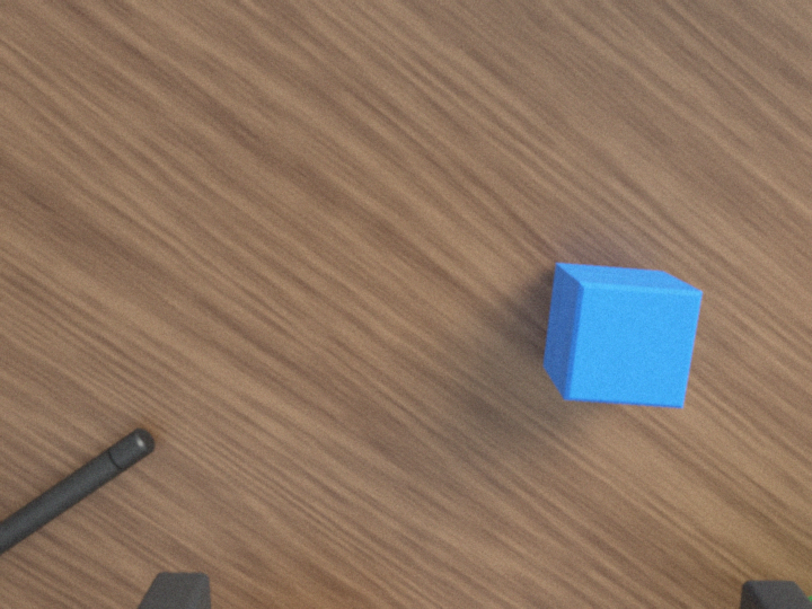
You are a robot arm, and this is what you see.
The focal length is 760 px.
Operator: Determine the vertical component, in the gripper camera image, of the cube's offset from the gripper's pointing line.
Robot: up by 0.031 m
Operator: Determine which is closer to the fingertips between the spot at (205, 409) and the spot at (588, 56).
Robot: the spot at (205, 409)
Operator: What is the remaining forward travel for the fingers to reach the cube?
Robot: roughly 0.083 m
